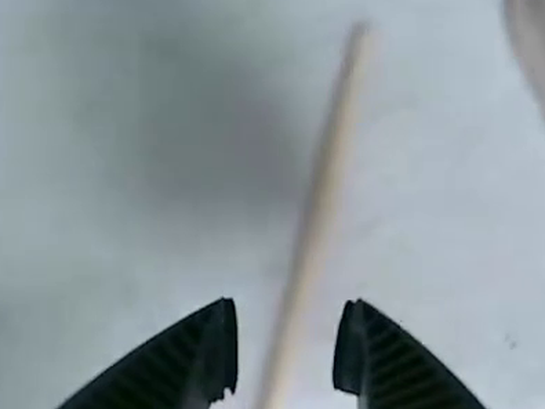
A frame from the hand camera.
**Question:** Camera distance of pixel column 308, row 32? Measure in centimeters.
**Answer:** 16 centimeters

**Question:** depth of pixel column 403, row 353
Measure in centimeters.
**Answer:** 11 centimeters

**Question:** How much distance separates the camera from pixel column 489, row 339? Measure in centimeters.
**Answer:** 16 centimeters

